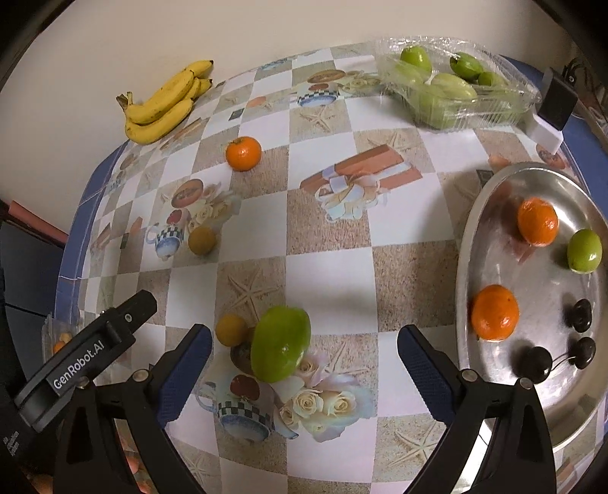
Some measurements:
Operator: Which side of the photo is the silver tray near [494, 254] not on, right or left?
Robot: left
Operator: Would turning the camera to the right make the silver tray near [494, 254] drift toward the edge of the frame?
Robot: no
